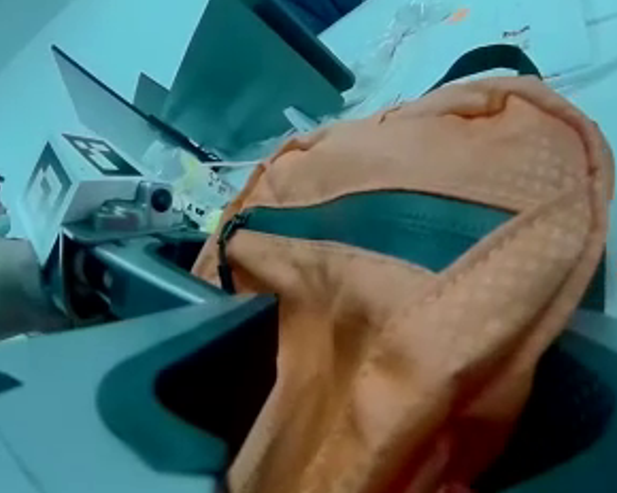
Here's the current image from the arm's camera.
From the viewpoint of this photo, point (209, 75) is 0.538 m away.
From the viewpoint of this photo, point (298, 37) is 0.372 m away.
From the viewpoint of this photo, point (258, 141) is 0.747 m away.
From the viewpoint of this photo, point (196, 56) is 0.489 m away.
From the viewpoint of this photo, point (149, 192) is 0.236 m away.
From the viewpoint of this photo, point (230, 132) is 0.777 m away.
